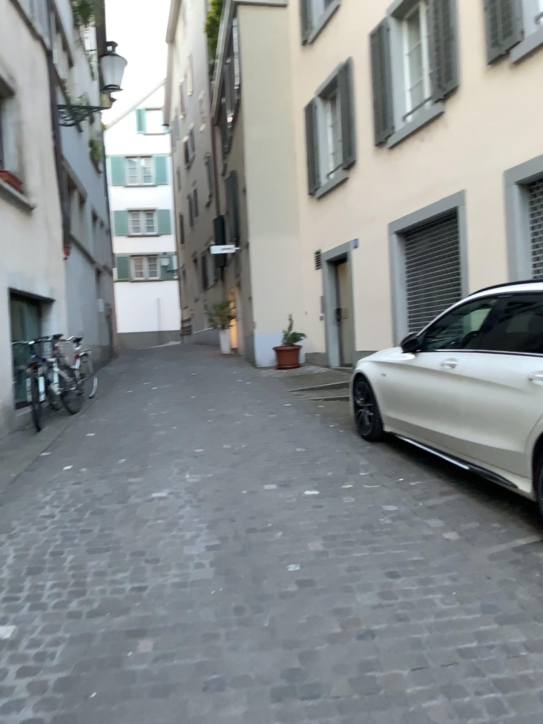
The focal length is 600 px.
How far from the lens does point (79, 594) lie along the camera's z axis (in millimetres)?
2855

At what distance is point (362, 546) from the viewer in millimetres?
3340

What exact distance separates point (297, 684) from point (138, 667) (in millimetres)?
604

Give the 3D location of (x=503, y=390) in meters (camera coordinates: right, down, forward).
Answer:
(1.40, 0.22, 3.62)

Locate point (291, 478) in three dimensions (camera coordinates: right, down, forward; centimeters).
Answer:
(16, 95, 463)

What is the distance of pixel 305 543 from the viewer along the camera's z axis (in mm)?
3398

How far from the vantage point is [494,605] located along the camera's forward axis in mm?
2666

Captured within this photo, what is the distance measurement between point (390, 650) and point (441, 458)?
7.55 feet

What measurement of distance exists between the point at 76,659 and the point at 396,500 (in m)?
2.34

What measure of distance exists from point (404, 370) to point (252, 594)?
8.33 ft

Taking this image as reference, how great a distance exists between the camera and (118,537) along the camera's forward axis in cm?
351

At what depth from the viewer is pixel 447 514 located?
374 cm

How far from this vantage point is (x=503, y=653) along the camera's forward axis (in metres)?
2.32

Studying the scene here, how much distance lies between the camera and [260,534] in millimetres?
3529

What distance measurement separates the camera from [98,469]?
4.94 m

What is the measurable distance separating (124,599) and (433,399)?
2610 mm

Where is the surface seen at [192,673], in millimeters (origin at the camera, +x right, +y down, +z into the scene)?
(-290, 1187, 2238)
